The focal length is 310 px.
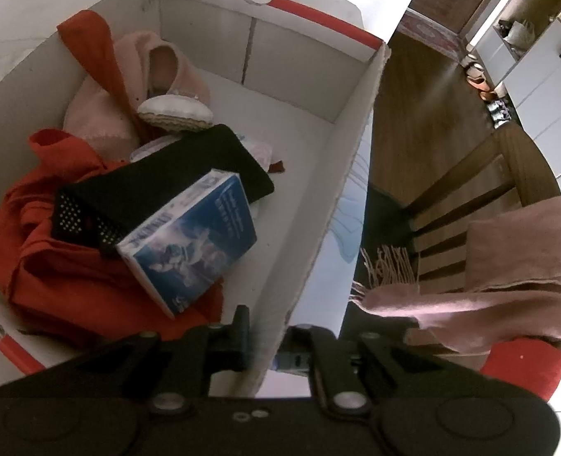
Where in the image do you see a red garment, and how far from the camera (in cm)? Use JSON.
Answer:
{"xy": [57, 264], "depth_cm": 12.0}

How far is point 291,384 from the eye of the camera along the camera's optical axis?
188 mm

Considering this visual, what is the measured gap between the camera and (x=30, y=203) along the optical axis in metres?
0.13

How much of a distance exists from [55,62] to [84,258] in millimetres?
147

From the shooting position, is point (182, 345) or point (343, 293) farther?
point (343, 293)

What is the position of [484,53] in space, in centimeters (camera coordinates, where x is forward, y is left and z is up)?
(192.2, -182.3, 155.1)

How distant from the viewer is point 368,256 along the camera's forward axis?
58.3 cm

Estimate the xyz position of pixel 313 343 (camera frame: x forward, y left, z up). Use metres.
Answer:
(0.086, -0.010, -0.034)

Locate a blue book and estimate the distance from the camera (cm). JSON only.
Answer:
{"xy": [189, 243], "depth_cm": 14.2}

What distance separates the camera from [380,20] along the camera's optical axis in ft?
3.30

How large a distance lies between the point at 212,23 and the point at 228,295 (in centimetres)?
22.2

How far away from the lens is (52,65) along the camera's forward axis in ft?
0.48

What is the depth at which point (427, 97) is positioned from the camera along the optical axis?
5.261 feet

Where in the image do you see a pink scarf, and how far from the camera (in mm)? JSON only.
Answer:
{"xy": [515, 272], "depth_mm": 320}

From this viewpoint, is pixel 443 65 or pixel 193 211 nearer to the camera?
pixel 193 211

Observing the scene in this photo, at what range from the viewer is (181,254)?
13.9 cm

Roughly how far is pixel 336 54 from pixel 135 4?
0.17 m

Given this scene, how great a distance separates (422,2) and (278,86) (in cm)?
290.3

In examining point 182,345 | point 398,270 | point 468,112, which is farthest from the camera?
point 468,112

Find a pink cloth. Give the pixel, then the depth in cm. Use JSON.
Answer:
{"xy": [102, 111], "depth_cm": 17.5}

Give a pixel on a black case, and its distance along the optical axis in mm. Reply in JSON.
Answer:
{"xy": [169, 177], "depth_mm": 168}

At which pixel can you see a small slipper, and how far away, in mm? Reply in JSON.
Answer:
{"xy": [175, 113], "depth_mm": 177}

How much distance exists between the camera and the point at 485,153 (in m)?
0.42
